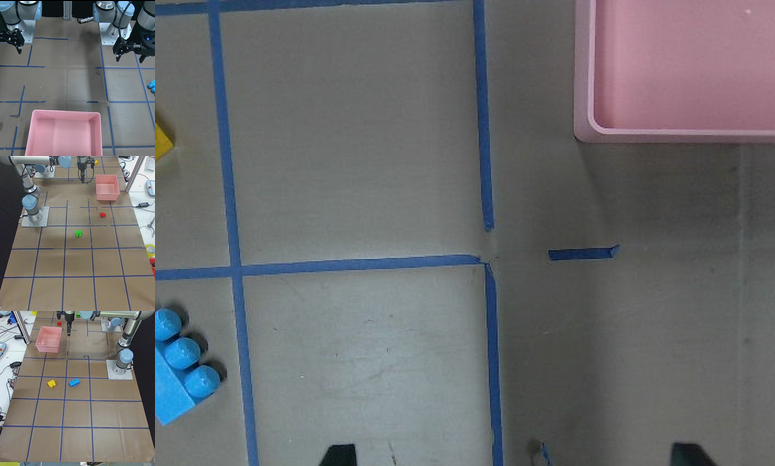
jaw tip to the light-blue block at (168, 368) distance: 42.3 cm
